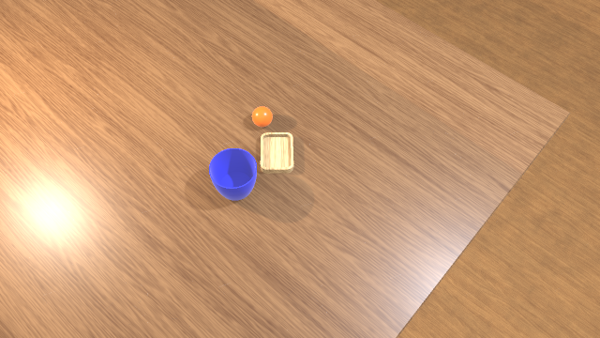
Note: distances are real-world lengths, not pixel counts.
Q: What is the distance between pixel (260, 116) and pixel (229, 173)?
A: 12 cm
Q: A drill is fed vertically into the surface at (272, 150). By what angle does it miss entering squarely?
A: 0°
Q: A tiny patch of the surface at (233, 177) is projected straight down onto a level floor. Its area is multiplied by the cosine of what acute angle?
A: 1°
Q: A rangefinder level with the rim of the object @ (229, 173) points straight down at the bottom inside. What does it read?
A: 6 cm
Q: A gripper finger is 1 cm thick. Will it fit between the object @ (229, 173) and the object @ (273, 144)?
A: yes
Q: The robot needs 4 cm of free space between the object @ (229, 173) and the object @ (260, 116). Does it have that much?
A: yes
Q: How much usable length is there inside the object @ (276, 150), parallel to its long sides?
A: 7 cm
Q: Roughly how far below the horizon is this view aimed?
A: 58°
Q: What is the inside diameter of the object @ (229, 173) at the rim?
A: 8 cm
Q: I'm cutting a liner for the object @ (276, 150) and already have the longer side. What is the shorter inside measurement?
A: 5 cm
